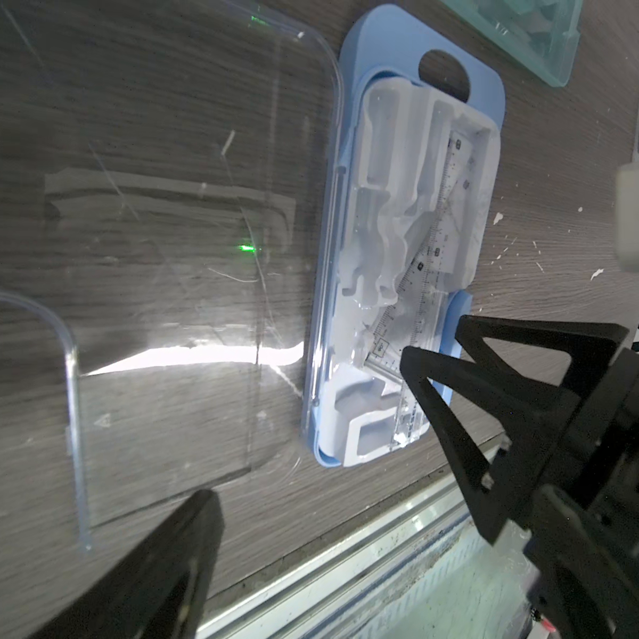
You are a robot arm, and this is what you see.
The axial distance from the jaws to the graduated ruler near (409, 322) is 10.4 cm.
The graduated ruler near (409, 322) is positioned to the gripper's right.
